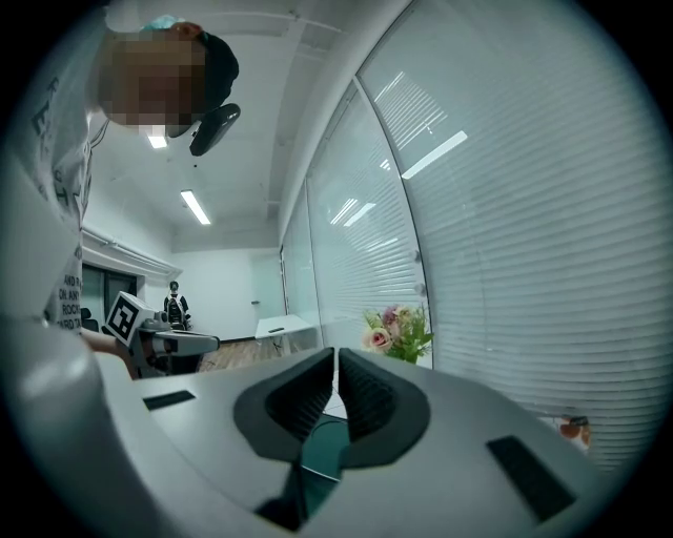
### How far is the spot at (276, 310) from where the picture was taken?
A. 6723 millimetres
B. 4292 millimetres
C. 10532 millimetres
D. 16498 millimetres
B.

### what depth is the spot at (340, 153) at
A. 343 millimetres
B. 915 millimetres
C. 561 millimetres
D. 210 millimetres
B.

### dist the spot at (276, 310) to the spot at (241, 215)?
A. 1945 millimetres
B. 2981 millimetres
C. 1269 millimetres
D. 4568 millimetres
B.

### The spot at (294, 203) — depth?
A. 4590 millimetres
B. 20055 millimetres
C. 9595 millimetres
D. 2196 millimetres
D.

### What is the distance between the camera and the spot at (453, 149)?
A. 322 millimetres
B. 584 millimetres
C. 178 millimetres
A.

### what's the real distance the spot at (340, 153) to the spot at (453, 149)
A. 565 millimetres
B. 284 millimetres
C. 401 millimetres
D. 797 millimetres
D.

